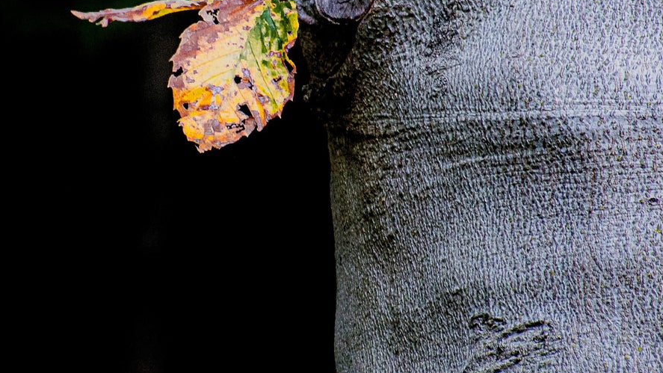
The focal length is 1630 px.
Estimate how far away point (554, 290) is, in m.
0.633
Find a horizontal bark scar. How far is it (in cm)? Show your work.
Pixel: (507, 344)
Edges: (472, 350), (557, 334)
Apparent size = sqrt((557 - 472)^2 + (350 - 334)^2) = 86 px
Physical size: about 3.4 cm
Distance from the camera = focal length * physical size / apparent size = 1630 * 3.4 / 86 = 64.4 cm
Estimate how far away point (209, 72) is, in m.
0.809
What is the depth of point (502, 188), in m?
0.658
